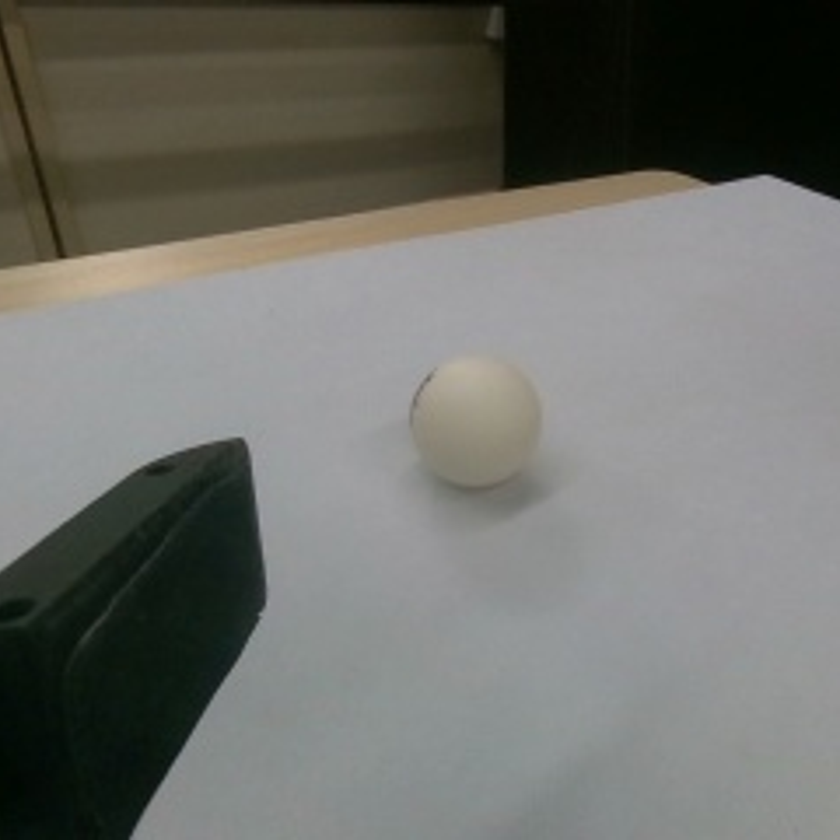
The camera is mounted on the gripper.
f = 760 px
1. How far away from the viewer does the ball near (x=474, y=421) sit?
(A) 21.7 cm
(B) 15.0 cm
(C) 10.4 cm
(A) 21.7 cm
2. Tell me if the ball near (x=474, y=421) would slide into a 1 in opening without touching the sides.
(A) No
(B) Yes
(A) No
